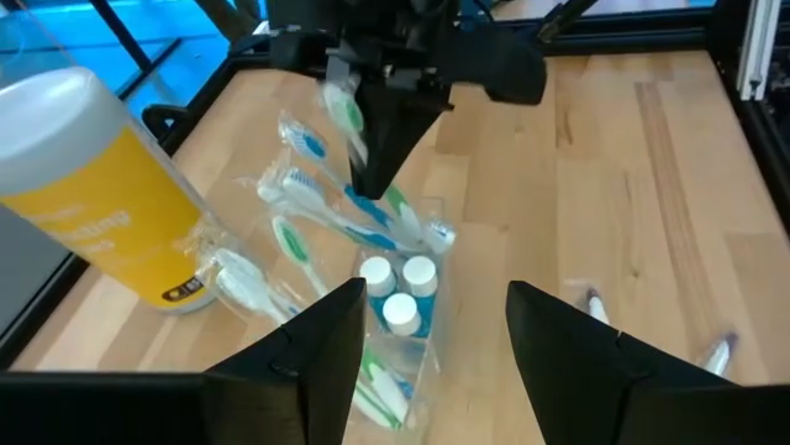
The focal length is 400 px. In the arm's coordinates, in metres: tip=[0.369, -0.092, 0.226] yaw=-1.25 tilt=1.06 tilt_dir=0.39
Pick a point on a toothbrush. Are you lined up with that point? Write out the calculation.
Toothbrush: pixel (343, 110)
Where the gripper would land if it went straight down: below the picture
Offset right in the picture ≈ -0.047 m
Offset up in the picture ≈ 0.144 m
Picture right, in the arm's axes = (cos(yaw), sin(yaw)) = (cos(-1.25), sin(-1.25)) = (0.315, -0.949)
Picture up, in the arm's axes = (-sin(yaw), cos(yaw)) = (0.949, 0.315)
Move = offset right × picture right + offset up × picture up = -0.047 × (0.315, -0.949) + 0.144 × (0.949, 0.315) = (0.122, 0.090) m
Goal = tip + move = (0.369, -0.092) + (0.122, 0.090) = (0.491, -0.002) m
Distance to move = √(0.122² + 0.090²) = 0.152 m
Lined up (within 0.02 m)? 0.152 ≥ 0.02, so no
